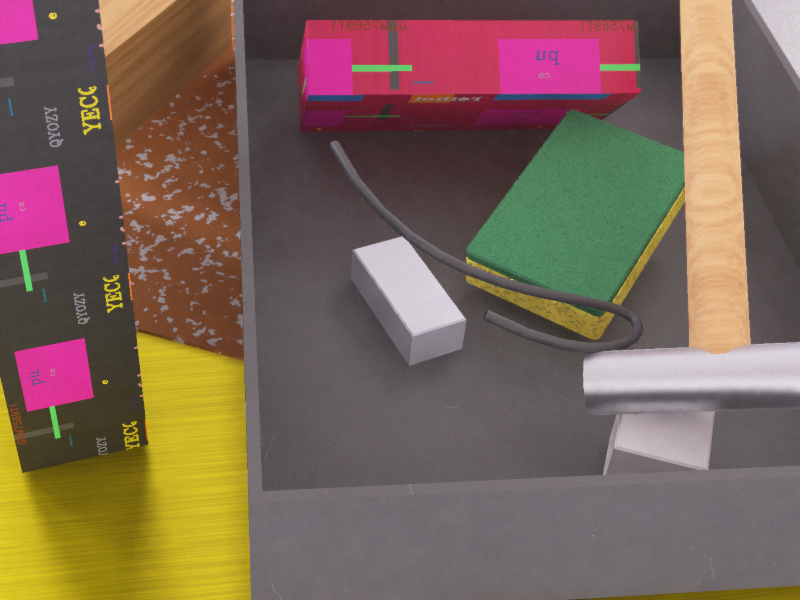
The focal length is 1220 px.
1. Pick the nearer of the box located at (463, 73) and pixel (352, 571).
1: pixel (352, 571) 2: the box located at (463, 73)
1
2. Estimate how far from the lens the sponge located at (581, 219) is.
1: 29.1 cm 2: 60.3 cm
2
3. how far is the sponge located at (581, 219) from the box located at (463, 73) in real life
1: 14.3 cm 2: 9.8 cm
2
4. Find which of pixel (309, 255) and pixel (709, 573) lies farther from the camera.
1: pixel (709, 573) 2: pixel (309, 255)
2
5. Give me the range from the camera to pixel (363, 56).
1: 14.0 cm 2: 29.4 cm 3: 130.3 cm 4: 62.0 cm
4
6. the camera and pixel (489, 345) less than 34 cm apart?
1: Yes 2: No
2
7. Need depth of pixel (183, 440) from the camera.
1: 31.7 cm 2: 54.3 cm
2
8. Depth to pixel (307, 337), please.
1: 29.4 cm 2: 58.8 cm
2
